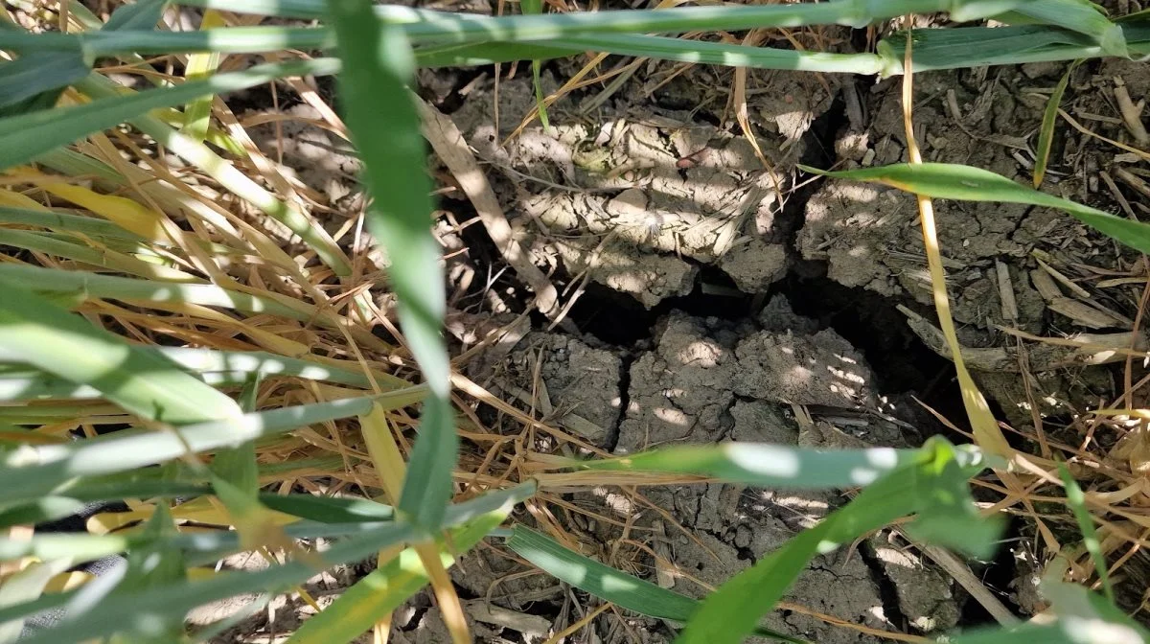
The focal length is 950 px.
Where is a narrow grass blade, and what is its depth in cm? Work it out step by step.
Location: (771, 464)
Opposite edges: (582, 464), (927, 456)
Size in the image = sqrt((927 - 582)**2 + (464 - 456)**2) = 345 px
Physical size ~ 10.0 cm
Depth = focal length * physical size / size in the image = 950 * 10.0 / 345 = 27.5 cm
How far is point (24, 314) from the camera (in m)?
0.272
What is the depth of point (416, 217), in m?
0.216
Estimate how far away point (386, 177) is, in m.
0.211
